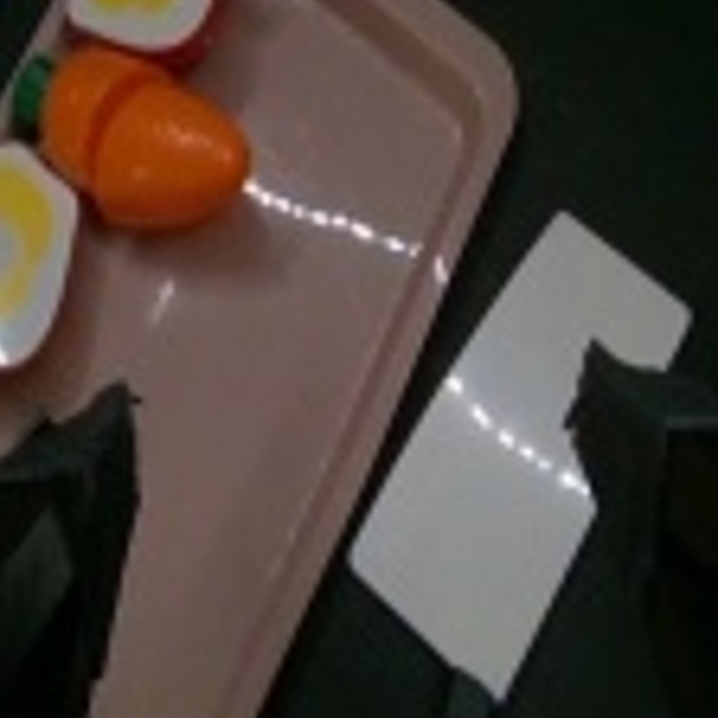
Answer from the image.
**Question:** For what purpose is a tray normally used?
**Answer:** Holding or carrying items.

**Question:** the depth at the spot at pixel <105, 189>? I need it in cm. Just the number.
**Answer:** 29.1

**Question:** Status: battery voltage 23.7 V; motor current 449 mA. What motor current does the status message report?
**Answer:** 449 mA.

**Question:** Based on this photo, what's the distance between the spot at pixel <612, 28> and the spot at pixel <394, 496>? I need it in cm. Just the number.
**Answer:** 13.1

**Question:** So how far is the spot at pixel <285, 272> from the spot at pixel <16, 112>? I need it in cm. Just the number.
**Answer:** 9.1

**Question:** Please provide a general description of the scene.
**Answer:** A pink tray rests on a dark surface and holds an orange toy carrot and two white pieces with yellow markings that resemble toy egg halves. A flat, white, roughly rectangular object lies beside the tray. Dark gripper fingers are visible at the left and right edges of the view.

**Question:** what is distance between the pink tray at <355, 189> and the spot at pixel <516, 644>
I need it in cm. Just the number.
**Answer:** 11.2

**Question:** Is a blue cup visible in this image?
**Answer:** No, none is visible.

